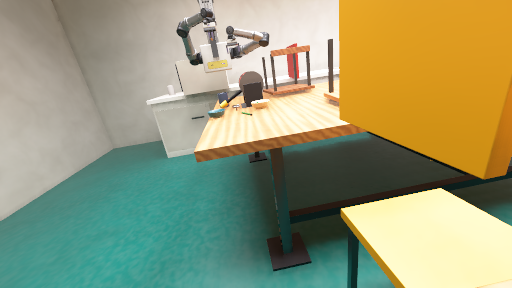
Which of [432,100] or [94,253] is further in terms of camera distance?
[94,253]

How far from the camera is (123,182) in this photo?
8.115ft

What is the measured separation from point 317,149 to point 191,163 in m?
1.668

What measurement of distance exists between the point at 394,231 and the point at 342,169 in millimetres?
1407

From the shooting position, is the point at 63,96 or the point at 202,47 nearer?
the point at 202,47

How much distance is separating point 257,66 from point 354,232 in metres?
3.614

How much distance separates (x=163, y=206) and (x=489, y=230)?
2028mm

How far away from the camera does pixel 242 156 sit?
2.688m

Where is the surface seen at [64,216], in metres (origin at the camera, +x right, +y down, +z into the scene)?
(-1.853, 0.702, 1.950)

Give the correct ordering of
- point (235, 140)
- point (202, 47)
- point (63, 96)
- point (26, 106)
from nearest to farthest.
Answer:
point (235, 140), point (202, 47), point (26, 106), point (63, 96)

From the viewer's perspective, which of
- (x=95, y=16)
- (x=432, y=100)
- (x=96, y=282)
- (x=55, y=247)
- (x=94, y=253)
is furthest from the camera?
(x=95, y=16)

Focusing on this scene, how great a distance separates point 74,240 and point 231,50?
2.187m

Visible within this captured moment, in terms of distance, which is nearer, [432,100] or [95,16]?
[432,100]

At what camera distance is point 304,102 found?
4.748 feet

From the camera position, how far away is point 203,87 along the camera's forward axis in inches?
104.71

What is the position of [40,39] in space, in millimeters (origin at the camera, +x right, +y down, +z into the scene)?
(-3048, -1478, 2849)

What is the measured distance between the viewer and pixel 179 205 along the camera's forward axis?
6.035 ft

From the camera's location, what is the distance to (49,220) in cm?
192.3

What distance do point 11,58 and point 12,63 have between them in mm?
61

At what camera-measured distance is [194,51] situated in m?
2.027

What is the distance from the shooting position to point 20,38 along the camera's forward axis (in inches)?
101.25

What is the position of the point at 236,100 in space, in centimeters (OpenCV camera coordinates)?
(-20.4, -45.4, 210.3)

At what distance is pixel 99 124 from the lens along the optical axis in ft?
12.264
